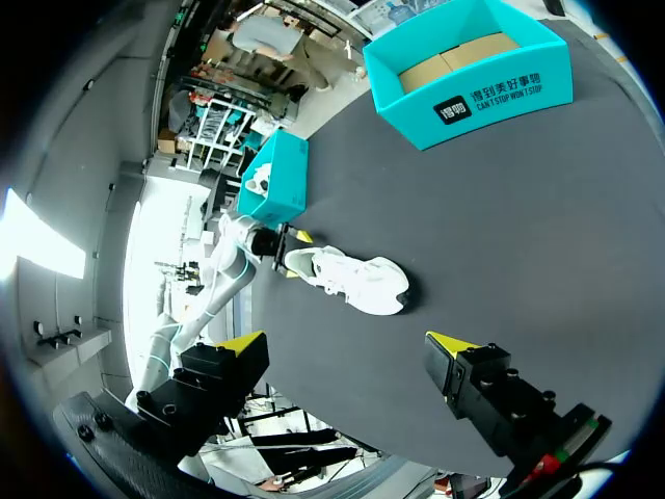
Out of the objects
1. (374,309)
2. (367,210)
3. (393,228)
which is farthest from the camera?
(367,210)

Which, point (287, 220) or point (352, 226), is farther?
point (287, 220)

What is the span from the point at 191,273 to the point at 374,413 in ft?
6.048

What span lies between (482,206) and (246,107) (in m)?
3.599

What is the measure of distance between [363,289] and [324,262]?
97 millimetres

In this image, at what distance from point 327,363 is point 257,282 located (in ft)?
1.872

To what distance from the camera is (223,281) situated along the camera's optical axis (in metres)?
0.630

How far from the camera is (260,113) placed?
103.98 inches

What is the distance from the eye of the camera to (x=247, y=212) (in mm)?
906

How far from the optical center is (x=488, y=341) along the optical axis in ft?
0.868

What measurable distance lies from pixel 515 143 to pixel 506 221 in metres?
0.143

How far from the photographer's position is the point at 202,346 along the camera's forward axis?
0.228 ft

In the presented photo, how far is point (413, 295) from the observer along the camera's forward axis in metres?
0.380

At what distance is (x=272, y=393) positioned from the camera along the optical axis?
171.0 centimetres

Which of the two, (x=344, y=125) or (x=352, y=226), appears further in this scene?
(x=344, y=125)

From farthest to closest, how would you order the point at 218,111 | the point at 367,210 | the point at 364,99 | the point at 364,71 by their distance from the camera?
the point at 218,111, the point at 364,71, the point at 364,99, the point at 367,210

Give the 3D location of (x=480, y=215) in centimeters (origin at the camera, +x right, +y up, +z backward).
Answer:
(21.6, 6.5, -30.0)

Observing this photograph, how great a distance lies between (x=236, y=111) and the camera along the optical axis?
258.2 centimetres

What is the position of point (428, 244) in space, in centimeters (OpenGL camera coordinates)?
(14.6, 2.0, -36.9)

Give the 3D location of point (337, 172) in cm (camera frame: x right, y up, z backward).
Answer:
(-2.7, 23.9, -58.8)

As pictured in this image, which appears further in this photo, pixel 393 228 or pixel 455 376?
pixel 393 228

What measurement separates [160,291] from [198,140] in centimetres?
318.5

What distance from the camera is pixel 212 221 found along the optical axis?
3.804 m
